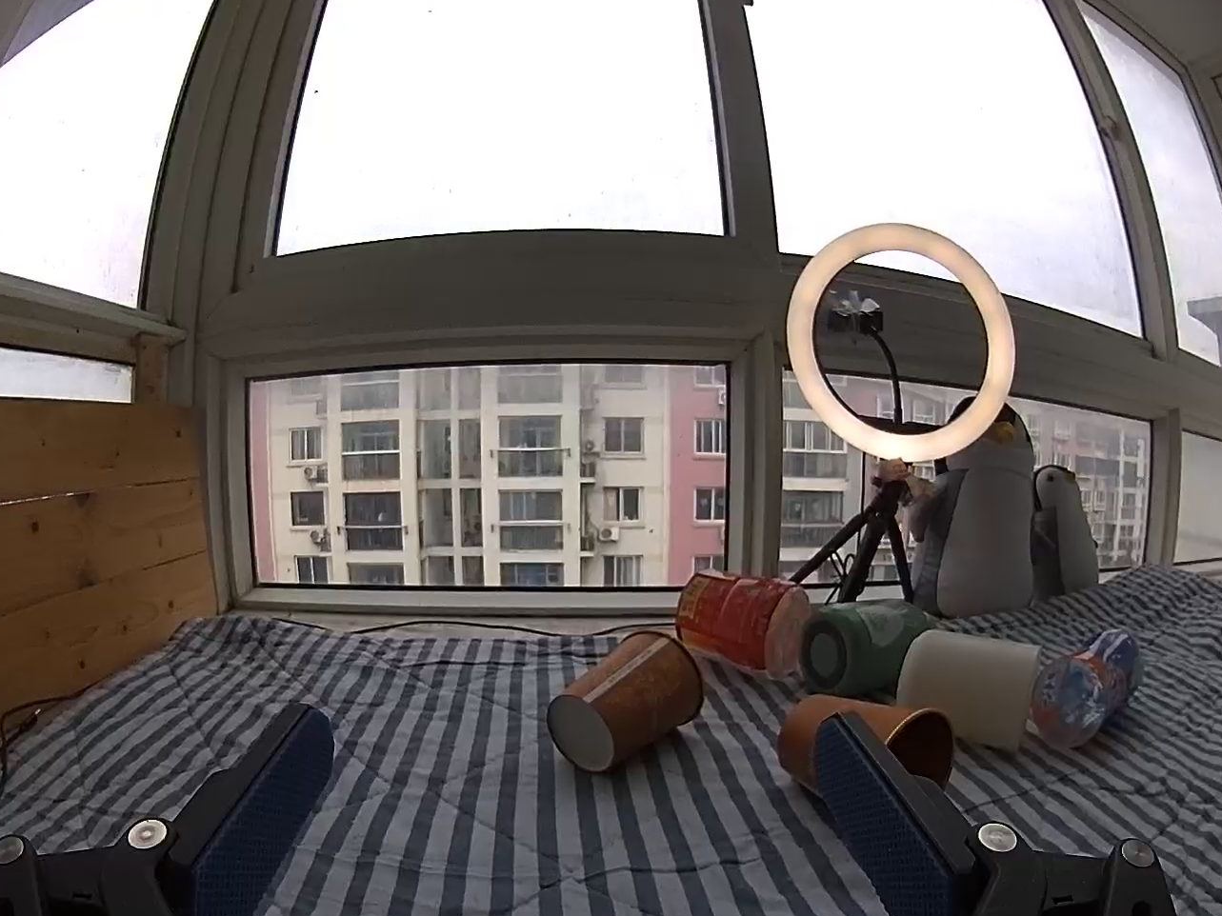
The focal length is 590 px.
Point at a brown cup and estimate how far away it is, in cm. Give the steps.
Pixel: (643, 691)
Endpoints: (564, 755), (689, 654)
Span in the image = √((689 − 564)² + (755 − 654)²) = 161 px
True span ≈ 10.2 cm
Distance from the camera = focal length × true span / span in the image = 590 × 10.2 / 161 = 37.4 cm
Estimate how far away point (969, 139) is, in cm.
64.5
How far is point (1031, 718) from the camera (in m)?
0.336
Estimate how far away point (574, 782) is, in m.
0.329
